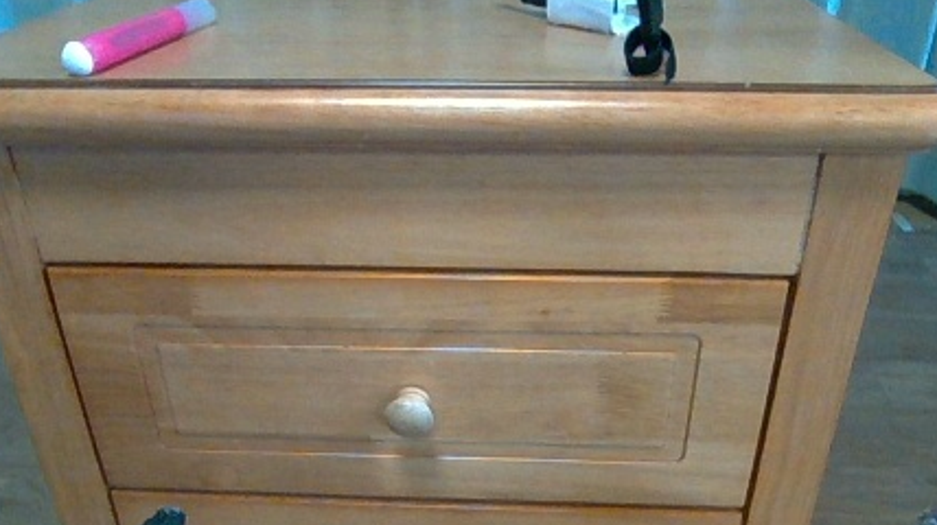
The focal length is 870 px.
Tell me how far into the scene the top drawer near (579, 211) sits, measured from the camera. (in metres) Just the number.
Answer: 0.399
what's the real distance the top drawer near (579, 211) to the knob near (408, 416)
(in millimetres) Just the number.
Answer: 134
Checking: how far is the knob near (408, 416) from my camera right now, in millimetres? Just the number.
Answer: 443
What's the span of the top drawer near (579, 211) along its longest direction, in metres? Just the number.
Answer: 0.367
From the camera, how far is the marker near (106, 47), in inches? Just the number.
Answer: 15.5
